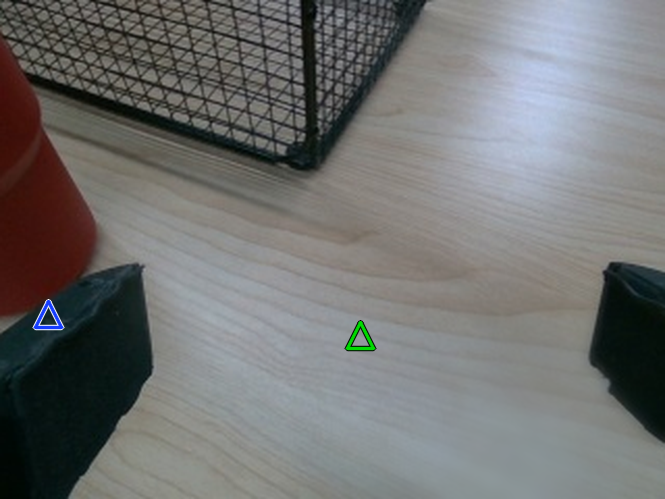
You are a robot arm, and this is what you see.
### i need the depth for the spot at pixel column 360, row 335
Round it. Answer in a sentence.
The camera is 8in from the spot at pixel column 360, row 335.

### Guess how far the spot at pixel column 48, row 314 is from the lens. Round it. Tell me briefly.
3in or so.

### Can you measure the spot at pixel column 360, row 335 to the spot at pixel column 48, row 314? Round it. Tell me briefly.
Best guess: 5in.

